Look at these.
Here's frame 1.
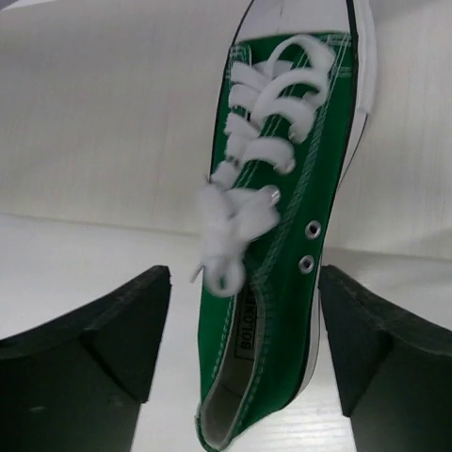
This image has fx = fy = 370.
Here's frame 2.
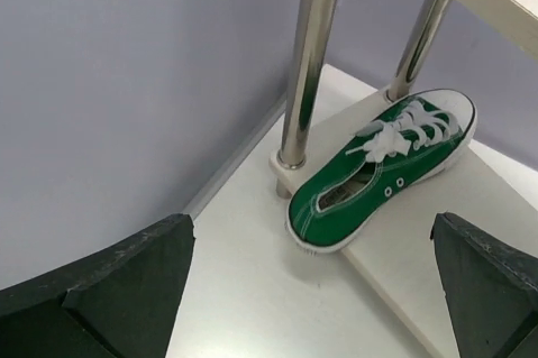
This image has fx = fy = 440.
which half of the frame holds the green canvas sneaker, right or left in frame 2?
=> Right.
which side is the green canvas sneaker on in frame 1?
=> Right.
